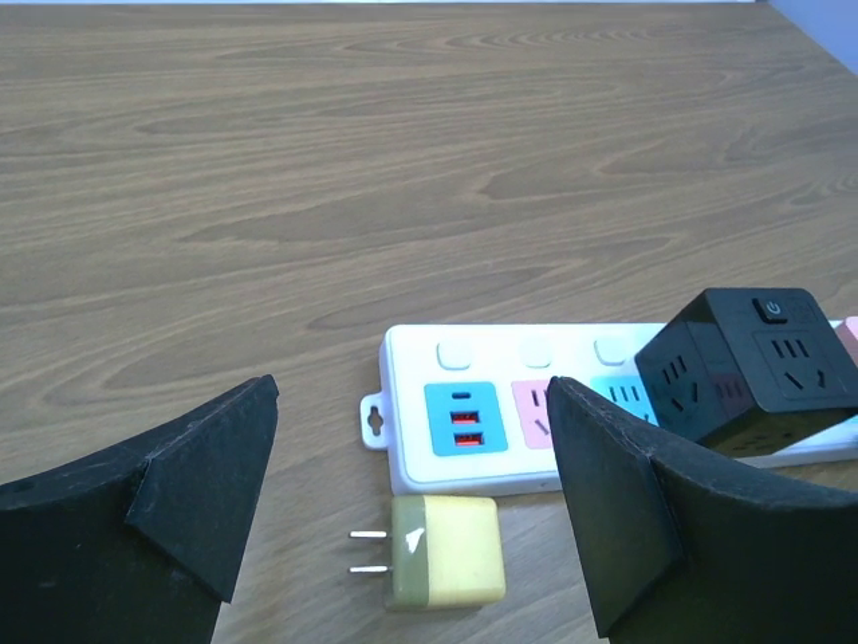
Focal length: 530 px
Suppose someone nudged the black cube adapter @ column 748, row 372 closer to the gripper. In the camera's view, would it shift right or left?
left
Viewing this image upside down (turned, not mirrored), which side of the black cube adapter is the plug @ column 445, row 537 on, right or left?
right
